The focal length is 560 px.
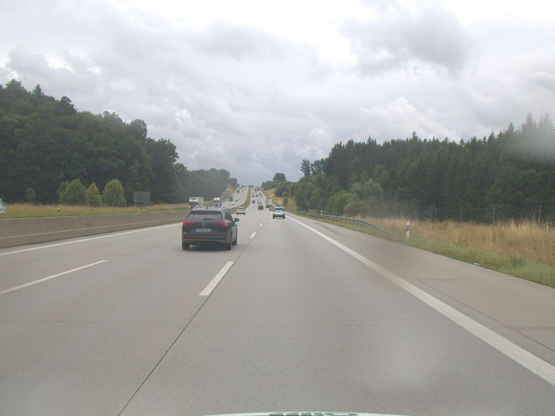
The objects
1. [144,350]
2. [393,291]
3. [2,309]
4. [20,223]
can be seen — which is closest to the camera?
[144,350]

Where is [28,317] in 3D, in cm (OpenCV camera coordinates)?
(-341, 142, 772)

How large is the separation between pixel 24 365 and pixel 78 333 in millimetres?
1427

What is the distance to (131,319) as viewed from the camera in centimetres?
755

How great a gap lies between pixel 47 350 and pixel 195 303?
10.5ft

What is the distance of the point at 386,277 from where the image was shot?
12513mm

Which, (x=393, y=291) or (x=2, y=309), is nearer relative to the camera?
(x=2, y=309)

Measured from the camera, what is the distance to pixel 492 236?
25858 mm

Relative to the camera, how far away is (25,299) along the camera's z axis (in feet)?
29.9

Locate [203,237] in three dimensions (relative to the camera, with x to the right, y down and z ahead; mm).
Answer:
(-2242, 867, 16918)

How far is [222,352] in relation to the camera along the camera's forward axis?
5.89 meters

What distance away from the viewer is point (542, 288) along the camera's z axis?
10882mm

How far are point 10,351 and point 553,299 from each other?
8.42 m

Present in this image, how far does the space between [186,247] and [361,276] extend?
6471 mm

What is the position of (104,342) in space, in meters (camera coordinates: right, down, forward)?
(-1.93, 1.44, 6.30)

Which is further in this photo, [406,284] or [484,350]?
[406,284]

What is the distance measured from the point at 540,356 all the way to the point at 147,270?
380 inches

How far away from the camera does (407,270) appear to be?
13.9 metres

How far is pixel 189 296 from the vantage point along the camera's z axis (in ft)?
31.5

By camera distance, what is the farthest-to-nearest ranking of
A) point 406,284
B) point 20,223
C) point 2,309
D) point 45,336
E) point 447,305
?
point 20,223, point 406,284, point 447,305, point 2,309, point 45,336

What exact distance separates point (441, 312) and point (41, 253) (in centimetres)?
1353

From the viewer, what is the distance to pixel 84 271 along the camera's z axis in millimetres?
12930

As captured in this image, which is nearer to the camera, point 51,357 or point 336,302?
point 51,357
